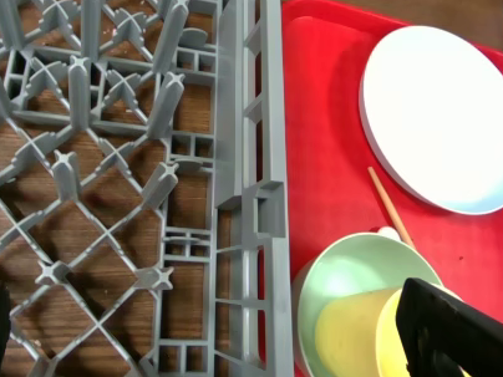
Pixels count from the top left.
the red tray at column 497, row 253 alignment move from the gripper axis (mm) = right 264 / down 163
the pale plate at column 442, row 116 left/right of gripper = right
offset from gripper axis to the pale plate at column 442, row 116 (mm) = right 229 / down 62
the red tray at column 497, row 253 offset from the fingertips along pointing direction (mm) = 214
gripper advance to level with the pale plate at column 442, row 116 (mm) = 292
